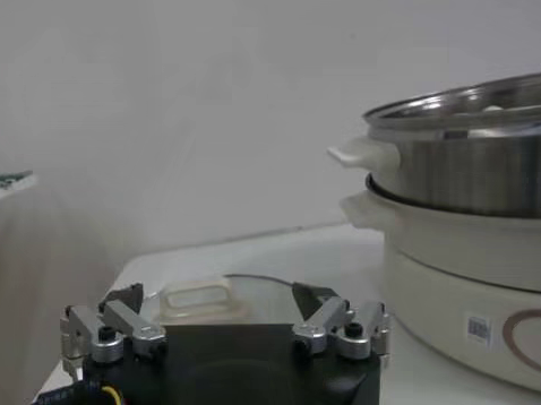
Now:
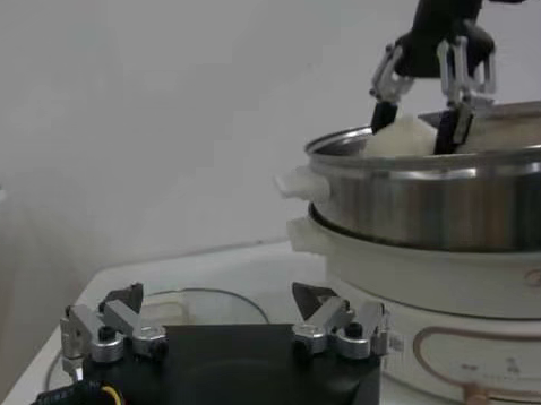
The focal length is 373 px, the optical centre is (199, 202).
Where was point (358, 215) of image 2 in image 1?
[435, 183]
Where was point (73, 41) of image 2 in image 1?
[103, 19]
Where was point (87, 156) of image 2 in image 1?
[119, 139]
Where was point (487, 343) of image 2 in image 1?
out of view
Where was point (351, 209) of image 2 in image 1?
[426, 177]
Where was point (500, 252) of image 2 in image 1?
out of view
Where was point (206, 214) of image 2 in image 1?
[242, 198]
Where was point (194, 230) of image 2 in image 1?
[229, 214]
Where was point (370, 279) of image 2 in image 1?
[448, 257]
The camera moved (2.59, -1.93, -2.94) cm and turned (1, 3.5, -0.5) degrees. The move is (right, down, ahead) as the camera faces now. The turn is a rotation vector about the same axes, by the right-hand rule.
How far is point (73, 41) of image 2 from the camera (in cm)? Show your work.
Same point in image 1: (103, 19)
Lens distortion: small
Corrected for the turn = (103, 19) rotated by (-1, -3.5, 0.5) degrees = (81, 23)
Disparity in y = 23 − 41 = -18 px
Pixels from centre = 23 − 202 = -179 px
Depth = (focal length × move down − pixels from centre × move ahead) ÷ disparity = (373 × (-1.93) − (-179) × (-2.94)) ÷ (-18) = (-719.89 − 526.26) ÷ (-18) = -1246.15 ÷ (-18) = 69.2 cm
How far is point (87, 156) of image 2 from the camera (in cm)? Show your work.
Same point in image 1: (119, 139)
Lens distortion: small
Corrected for the turn = (119, 139) rotated by (-1, -3.5, 0.5) degrees = (96, 144)
Disparity in y = 144 − 156 = -12 px
Pixels from centre = 144 − 202 = -58 px
Depth = (focal length × move down − pixels from centre × move ahead) ÷ disparity = (373 × (-1.93) − (-58) × (-2.94)) ÷ (-12) = (-719.89 − 170.52) ÷ (-12) = -890.41 ÷ (-12) = 74.2 cm
